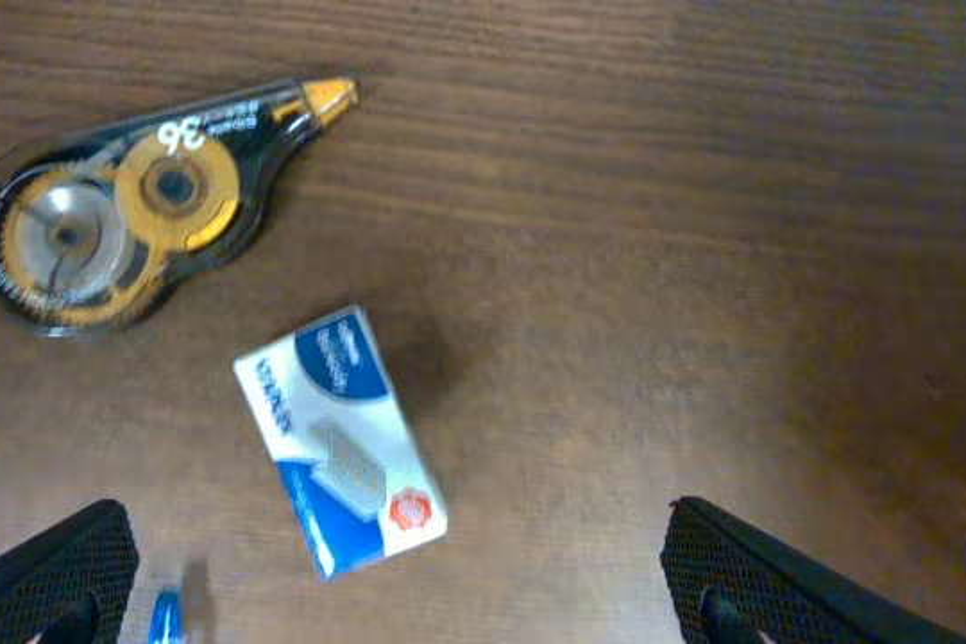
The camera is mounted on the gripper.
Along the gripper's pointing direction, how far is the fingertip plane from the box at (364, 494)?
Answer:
Estimated 1.0 inches.
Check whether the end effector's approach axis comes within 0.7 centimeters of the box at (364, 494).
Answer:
no
